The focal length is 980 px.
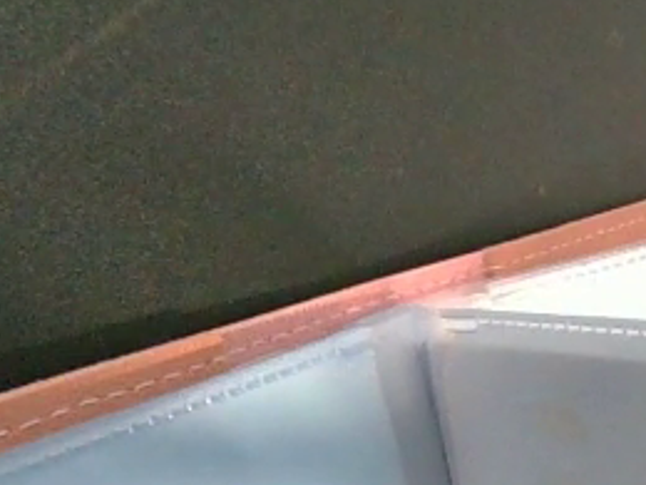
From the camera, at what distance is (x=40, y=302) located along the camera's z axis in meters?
0.103

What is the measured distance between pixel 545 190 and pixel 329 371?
0.175 feet

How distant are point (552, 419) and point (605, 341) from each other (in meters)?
0.012

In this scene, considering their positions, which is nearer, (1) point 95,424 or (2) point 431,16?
(1) point 95,424

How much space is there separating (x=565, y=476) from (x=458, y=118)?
5.7 cm

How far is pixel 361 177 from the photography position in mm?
127

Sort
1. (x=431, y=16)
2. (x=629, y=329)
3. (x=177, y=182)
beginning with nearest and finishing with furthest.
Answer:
(x=629, y=329), (x=177, y=182), (x=431, y=16)

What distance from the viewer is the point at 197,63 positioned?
0.115 metres

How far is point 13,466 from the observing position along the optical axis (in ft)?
0.299

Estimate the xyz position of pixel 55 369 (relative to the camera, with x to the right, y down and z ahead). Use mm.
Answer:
(-26, 13, 102)

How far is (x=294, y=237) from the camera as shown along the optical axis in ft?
0.396

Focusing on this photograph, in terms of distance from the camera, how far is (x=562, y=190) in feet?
0.493

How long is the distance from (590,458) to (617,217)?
0.215 ft

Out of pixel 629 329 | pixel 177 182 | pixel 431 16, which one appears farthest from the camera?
pixel 431 16

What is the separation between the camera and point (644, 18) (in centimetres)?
16.6

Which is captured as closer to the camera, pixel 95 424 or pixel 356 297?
pixel 95 424

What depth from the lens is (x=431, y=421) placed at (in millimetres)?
120

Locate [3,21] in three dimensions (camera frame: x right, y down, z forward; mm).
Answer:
(-30, -20, 104)

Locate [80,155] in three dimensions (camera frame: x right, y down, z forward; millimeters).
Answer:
(-24, -8, 107)

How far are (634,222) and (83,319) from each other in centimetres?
9.1

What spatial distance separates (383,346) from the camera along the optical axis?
4.60 inches
